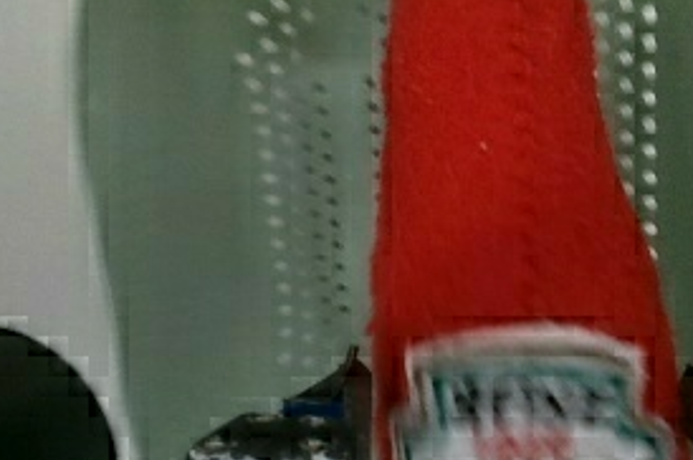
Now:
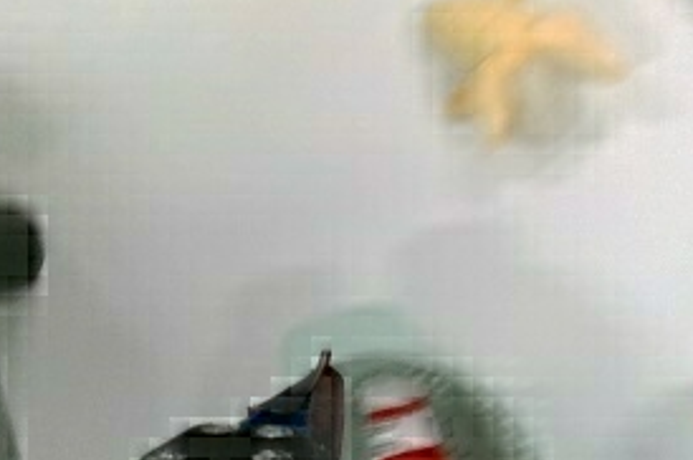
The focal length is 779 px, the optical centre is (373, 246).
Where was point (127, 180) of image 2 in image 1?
out of view
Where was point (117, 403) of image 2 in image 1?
out of view
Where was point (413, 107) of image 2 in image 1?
out of view
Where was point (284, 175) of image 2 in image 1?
out of view
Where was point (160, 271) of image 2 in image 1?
out of view
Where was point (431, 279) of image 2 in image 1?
out of view
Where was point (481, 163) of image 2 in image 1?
out of view
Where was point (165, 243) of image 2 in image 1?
out of view
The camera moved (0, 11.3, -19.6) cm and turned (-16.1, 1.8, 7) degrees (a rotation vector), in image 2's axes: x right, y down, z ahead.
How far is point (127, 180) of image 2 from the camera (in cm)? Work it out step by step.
Same point in image 1: out of view, so can't triangulate
Depth by eye ≈ 41.0 cm
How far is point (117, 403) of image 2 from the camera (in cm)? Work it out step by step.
Same point in image 1: out of view, so can't triangulate
Depth by eye ≈ 41.3 cm
